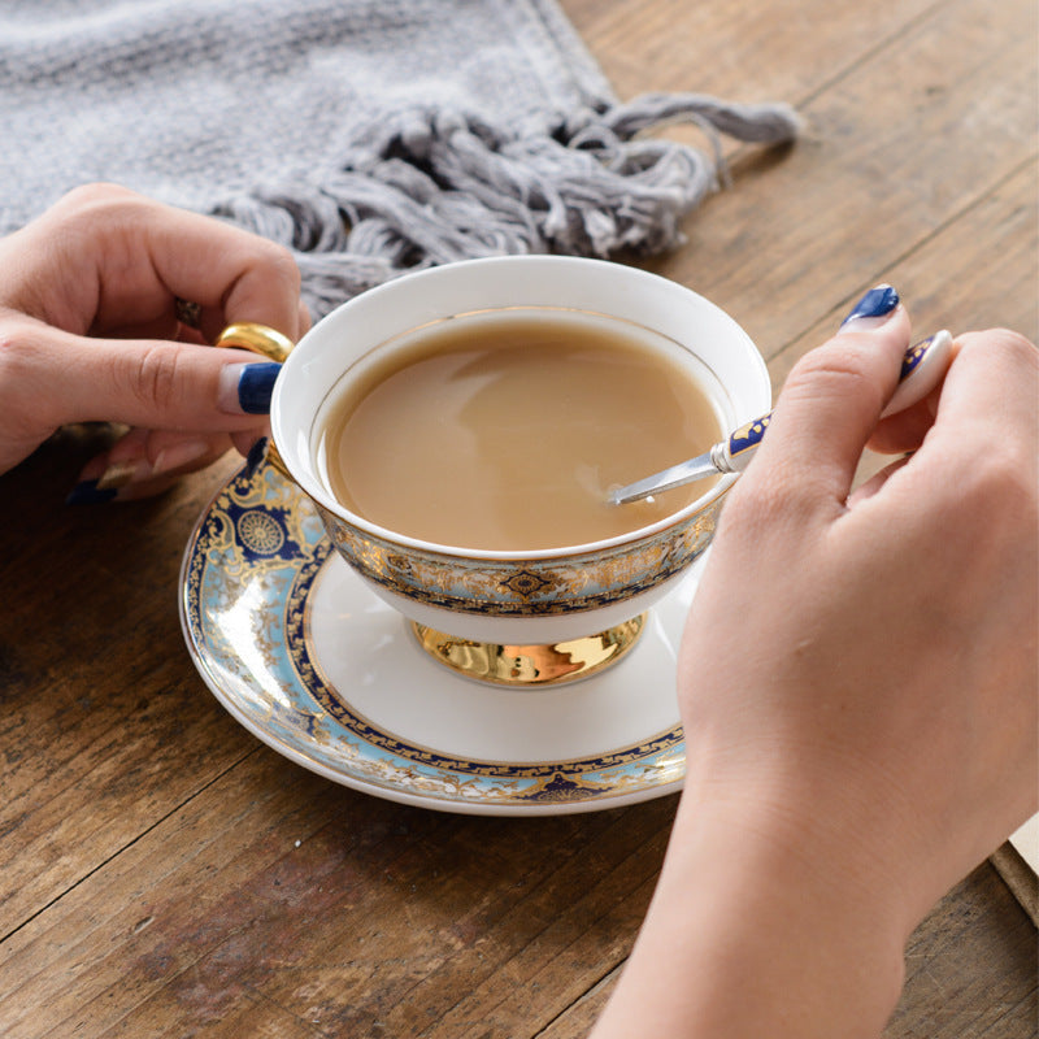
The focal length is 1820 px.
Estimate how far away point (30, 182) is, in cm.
52.8
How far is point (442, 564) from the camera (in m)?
0.337
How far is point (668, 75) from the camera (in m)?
0.552
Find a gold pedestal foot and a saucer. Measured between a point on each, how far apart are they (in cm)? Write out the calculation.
Gold pedestal foot: at (531, 657), depth ≈ 37.3 cm
Saucer: at (395, 688), depth ≈ 37.3 cm
Offset across the image ≈ 2.9 cm
Depth offset = 37.3 - 37.3 = 0.0 cm
Total distance = √(offset across the image² + depth offset²) = √(2.9² + 0.0²) = 2.9 cm
